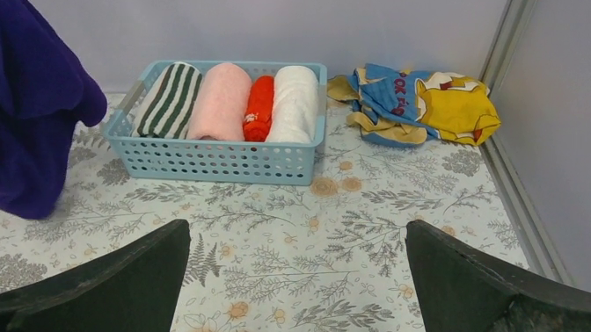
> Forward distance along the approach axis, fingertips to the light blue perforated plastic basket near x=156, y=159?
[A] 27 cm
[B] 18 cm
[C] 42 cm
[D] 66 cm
A
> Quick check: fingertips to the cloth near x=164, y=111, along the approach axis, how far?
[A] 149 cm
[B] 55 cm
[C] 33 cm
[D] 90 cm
C
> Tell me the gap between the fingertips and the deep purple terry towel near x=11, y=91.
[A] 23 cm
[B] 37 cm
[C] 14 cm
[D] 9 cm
B
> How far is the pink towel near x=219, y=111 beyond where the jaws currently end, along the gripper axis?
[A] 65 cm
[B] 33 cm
B
